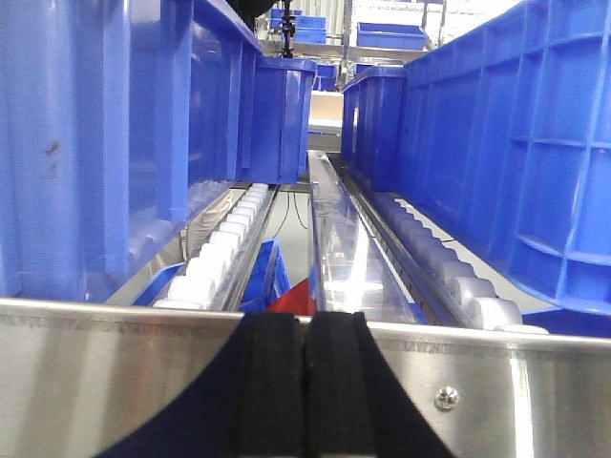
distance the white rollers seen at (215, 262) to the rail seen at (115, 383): 15.6 cm.
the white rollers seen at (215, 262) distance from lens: 33.8 cm.
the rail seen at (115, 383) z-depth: 18.6 cm.
